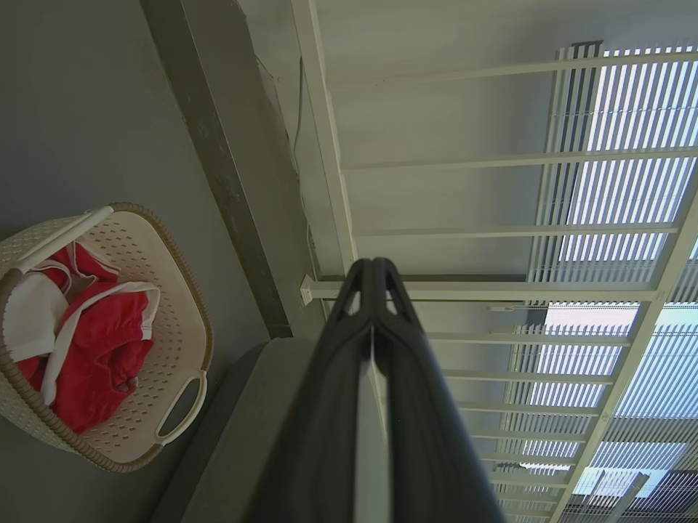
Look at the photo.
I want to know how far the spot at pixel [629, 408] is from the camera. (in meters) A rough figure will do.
Roughly 1.27m
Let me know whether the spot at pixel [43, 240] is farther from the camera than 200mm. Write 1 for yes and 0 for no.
1
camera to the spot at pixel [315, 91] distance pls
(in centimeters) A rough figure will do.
Roughly 73cm
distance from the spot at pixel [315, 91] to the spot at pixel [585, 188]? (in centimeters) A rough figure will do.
Roughly 66cm
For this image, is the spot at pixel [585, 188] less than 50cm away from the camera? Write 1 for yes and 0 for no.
0
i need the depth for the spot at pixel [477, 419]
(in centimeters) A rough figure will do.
Roughly 136cm
